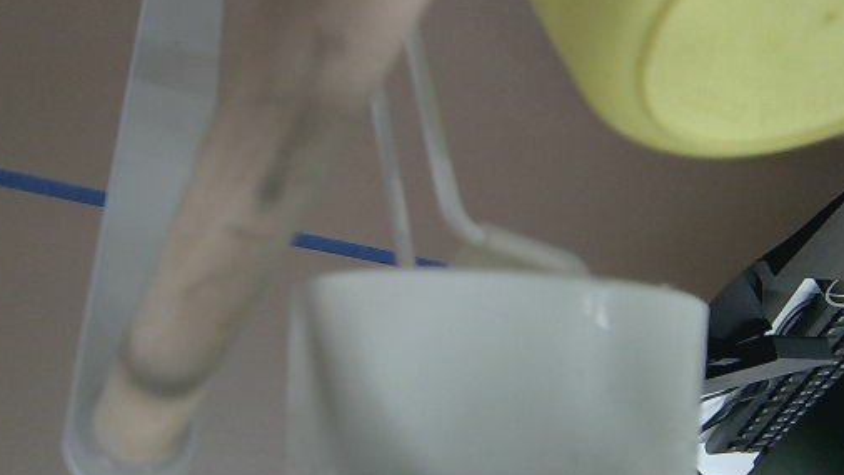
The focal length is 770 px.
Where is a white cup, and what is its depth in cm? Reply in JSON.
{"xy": [492, 445], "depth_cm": 9.3}
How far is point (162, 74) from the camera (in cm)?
18.0
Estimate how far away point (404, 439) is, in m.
0.095
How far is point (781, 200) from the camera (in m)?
0.378
